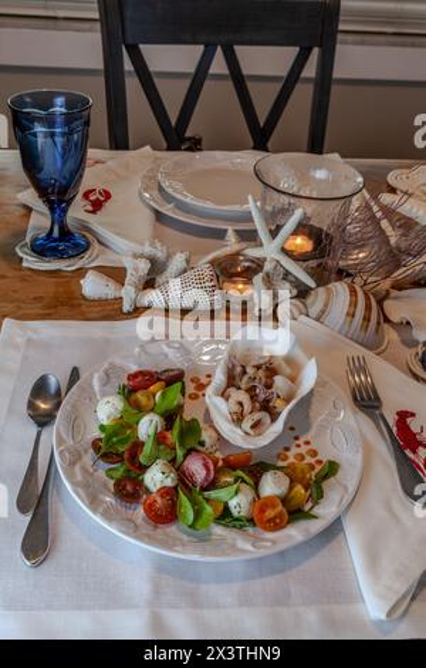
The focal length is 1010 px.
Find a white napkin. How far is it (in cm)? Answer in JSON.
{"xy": [118, 209], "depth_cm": 123.6}
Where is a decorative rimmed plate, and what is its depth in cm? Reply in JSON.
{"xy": [222, 542], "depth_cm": 79.3}
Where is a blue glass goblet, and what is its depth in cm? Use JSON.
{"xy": [53, 159], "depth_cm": 110.3}
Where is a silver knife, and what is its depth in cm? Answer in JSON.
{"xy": [43, 508], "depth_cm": 82.9}
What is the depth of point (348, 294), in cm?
102.2
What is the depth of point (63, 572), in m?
0.789
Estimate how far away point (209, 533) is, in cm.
79.9
